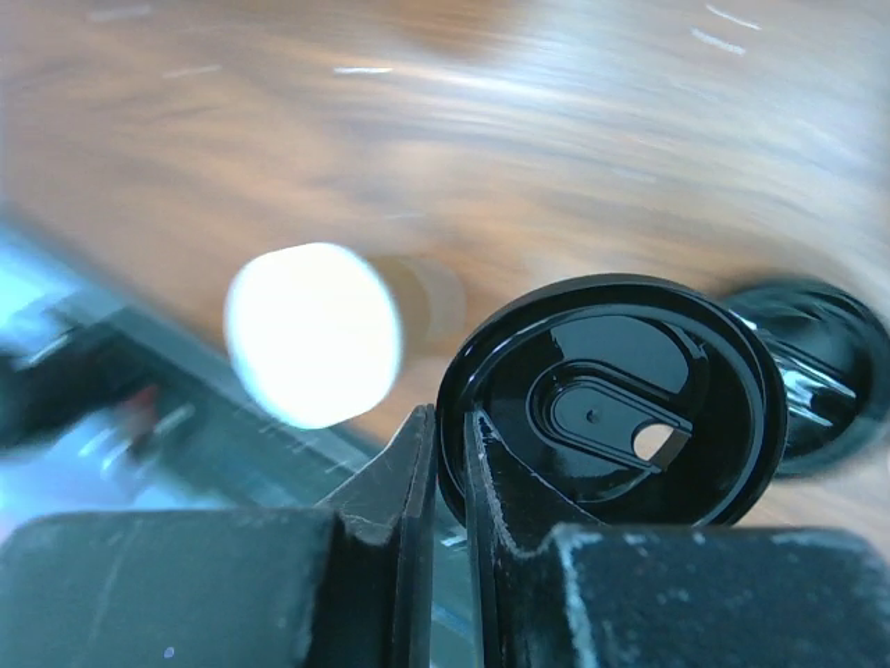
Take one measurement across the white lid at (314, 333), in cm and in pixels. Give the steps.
Physical size ≈ 9.0 cm
Edges: (286, 249), (343, 420)
Size in pixels = √((343 - 286)² + (420 - 249)²) = 180 px
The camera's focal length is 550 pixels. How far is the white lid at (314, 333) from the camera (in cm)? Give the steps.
Depth = focal length · physical size / size in pixels = 550 · 9.0 / 180 = 27.5 cm
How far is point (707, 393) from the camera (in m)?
0.146
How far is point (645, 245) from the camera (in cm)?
27.7
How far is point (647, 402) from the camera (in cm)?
15.2
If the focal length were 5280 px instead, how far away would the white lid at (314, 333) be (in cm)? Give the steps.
Depth = focal length · physical size / size in pixels = 5280 · 9.0 / 180 = 264.0 cm
